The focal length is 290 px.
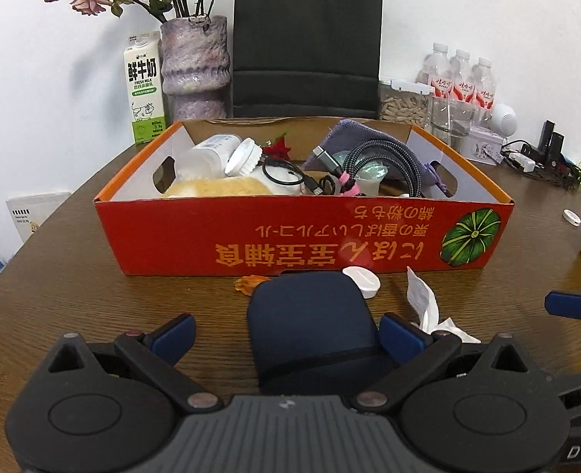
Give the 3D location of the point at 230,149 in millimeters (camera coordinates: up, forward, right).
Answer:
(88, 280, -61)

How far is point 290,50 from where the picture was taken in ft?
1.386

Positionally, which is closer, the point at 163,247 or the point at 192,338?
the point at 192,338

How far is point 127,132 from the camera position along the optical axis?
610 millimetres

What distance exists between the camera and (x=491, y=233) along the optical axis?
201 millimetres

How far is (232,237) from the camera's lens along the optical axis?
191 mm

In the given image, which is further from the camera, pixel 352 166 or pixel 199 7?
pixel 199 7

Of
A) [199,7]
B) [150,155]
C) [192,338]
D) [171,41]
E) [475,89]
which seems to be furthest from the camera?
[475,89]

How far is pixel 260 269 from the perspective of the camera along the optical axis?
0.211 m

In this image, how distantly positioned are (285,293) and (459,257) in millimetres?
159

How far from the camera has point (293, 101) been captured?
474 mm

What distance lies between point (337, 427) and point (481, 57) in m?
0.761

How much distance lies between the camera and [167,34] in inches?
15.28

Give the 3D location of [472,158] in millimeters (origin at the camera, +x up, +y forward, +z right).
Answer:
(160, 489, 370)

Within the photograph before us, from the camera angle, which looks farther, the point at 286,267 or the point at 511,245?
the point at 511,245

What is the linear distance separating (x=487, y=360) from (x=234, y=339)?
0.476 feet

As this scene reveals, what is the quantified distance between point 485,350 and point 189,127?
39.6cm

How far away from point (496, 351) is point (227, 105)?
1.920ft

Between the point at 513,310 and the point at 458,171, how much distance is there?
15.5 cm

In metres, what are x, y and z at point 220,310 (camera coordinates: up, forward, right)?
(-0.051, 0.192, -0.049)

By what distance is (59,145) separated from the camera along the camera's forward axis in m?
0.615

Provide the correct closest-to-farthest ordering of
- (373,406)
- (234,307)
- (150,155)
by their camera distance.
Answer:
(373,406) < (234,307) < (150,155)

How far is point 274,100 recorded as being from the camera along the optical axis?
47.2cm
